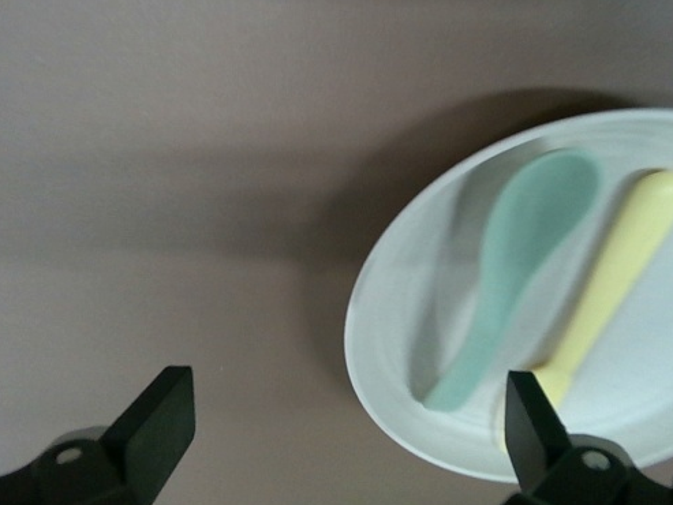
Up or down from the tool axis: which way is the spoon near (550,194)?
Up.
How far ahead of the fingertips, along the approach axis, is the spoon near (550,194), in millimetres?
Approximately 24 mm.
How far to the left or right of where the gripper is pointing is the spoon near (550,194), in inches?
Right by 2.7 in.
